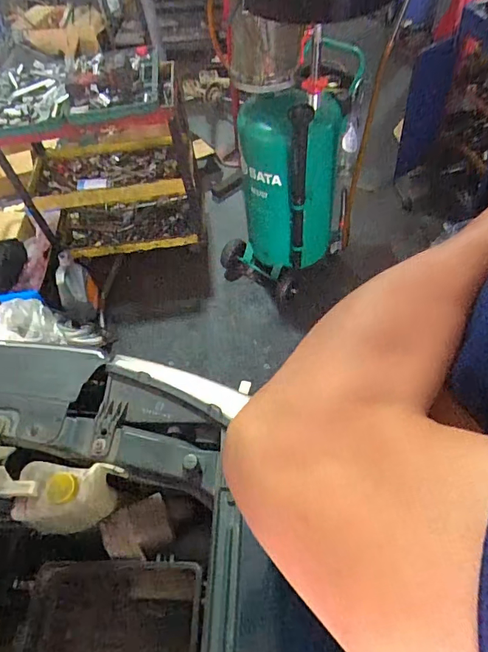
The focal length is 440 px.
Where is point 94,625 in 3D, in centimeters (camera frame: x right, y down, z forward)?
(-22.2, 44.3, 65.6)

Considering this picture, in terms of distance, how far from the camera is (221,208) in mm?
2461

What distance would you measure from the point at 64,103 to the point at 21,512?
1.587m

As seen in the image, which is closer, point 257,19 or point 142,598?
point 142,598

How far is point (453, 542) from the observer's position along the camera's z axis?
0.142 meters

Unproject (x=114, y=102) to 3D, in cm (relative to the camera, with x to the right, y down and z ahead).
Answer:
(-47.0, -81.3, 160.9)

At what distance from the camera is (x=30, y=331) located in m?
1.743

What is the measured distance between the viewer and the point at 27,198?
2008 mm

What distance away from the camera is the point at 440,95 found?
6.963 ft

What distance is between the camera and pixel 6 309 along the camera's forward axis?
1.760 m

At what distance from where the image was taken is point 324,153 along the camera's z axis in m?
1.638

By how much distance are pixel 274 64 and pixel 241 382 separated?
1.144 meters

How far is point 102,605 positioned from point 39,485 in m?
0.237

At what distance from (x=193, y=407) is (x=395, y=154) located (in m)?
2.034

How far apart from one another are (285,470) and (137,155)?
2.243 meters

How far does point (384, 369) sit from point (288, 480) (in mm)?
72

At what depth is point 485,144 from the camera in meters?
1.986

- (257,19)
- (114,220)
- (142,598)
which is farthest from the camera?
(114,220)

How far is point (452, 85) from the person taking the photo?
2126mm

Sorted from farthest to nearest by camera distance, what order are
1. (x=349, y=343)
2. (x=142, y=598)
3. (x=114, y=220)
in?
(x=114, y=220), (x=142, y=598), (x=349, y=343)

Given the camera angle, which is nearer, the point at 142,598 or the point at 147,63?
the point at 142,598

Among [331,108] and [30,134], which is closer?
[331,108]

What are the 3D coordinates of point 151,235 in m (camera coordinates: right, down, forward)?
(-0.469, -0.459, 2.248)
